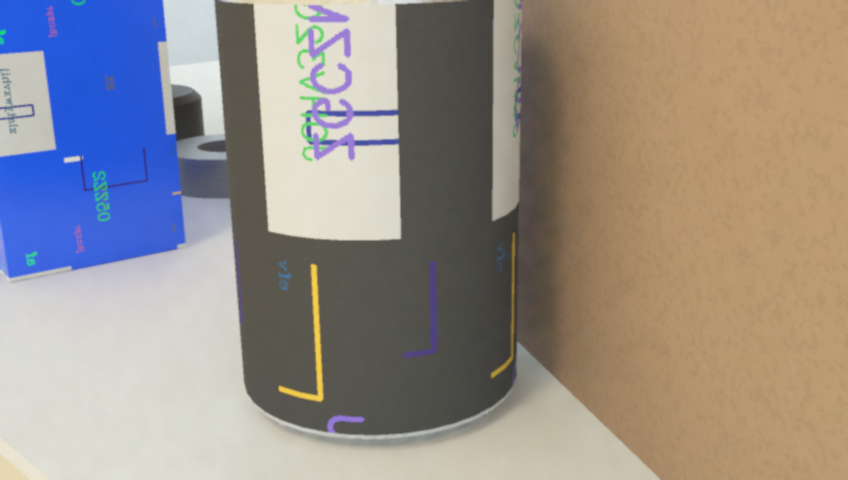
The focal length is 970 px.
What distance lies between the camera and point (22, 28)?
33.6 centimetres

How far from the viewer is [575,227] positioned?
9.81 inches

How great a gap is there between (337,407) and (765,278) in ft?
0.342

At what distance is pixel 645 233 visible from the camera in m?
0.215

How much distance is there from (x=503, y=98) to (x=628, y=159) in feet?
0.105

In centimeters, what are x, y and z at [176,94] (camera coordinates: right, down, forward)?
(-14.0, -8.2, 54.9)

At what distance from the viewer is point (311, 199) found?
0.710 ft

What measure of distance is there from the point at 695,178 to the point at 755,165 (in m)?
0.020

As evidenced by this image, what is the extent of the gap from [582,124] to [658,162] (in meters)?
0.036

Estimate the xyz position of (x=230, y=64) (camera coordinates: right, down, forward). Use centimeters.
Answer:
(-4.4, -4.0, 22.2)

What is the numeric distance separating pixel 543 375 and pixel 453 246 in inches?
2.66

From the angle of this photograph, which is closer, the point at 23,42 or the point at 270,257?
the point at 270,257

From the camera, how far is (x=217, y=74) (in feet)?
2.923

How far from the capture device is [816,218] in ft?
0.528

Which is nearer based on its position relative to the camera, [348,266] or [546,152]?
[348,266]

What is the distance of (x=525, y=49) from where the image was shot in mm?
268

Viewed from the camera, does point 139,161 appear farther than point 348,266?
Yes

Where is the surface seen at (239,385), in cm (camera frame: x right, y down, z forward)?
(-5.1, 4.0, 27.0)

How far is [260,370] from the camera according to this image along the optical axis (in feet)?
0.792

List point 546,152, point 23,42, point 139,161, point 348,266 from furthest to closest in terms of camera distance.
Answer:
point 139,161 → point 23,42 → point 546,152 → point 348,266

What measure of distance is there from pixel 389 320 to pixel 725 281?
76 mm

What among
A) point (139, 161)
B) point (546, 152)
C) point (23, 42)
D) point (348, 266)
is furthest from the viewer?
point (139, 161)

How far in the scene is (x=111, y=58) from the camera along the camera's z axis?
14.01 inches
